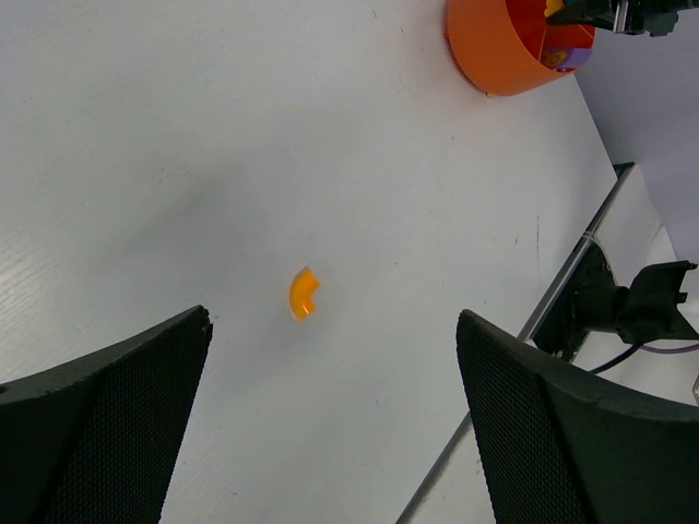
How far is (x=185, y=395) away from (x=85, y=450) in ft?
0.155

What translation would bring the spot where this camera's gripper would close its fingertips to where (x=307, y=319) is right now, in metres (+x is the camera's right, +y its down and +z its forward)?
(-0.030, 0.031, 0.229)

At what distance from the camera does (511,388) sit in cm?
9.8

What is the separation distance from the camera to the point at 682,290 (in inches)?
18.06

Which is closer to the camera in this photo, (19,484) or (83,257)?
(19,484)

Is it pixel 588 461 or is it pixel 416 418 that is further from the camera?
pixel 416 418

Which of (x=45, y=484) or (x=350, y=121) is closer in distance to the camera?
(x=45, y=484)

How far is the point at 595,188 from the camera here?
2.101 ft

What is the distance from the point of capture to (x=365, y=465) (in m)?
0.408

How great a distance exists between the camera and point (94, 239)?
293 millimetres

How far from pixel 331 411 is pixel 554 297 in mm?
352

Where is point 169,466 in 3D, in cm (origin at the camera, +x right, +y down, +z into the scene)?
(-5.0, 5.7, 11.9)

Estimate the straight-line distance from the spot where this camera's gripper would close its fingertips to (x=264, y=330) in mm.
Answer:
221

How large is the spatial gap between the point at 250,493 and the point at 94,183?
0.268 meters

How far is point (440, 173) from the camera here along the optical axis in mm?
468

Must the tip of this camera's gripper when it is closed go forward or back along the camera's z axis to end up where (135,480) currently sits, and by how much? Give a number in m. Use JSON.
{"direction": "back", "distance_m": 0.050}

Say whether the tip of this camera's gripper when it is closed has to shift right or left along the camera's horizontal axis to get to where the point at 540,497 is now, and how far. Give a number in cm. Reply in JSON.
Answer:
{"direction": "right", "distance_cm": 4.4}

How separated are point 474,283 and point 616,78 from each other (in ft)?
1.347

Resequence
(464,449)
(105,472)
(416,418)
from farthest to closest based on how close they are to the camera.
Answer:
1. (464,449)
2. (416,418)
3. (105,472)

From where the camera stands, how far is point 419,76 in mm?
455

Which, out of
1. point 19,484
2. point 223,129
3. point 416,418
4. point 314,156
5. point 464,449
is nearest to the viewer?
point 19,484

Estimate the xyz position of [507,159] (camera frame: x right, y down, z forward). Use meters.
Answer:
(0.198, -0.130, 0.529)

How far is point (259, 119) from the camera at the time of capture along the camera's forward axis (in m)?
0.358

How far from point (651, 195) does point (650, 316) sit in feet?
1.131

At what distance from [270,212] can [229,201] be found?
0.035 meters

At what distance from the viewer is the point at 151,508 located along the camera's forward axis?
0.107 m

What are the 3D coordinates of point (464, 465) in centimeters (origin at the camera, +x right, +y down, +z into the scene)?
(13.0, 22.4, 47.3)
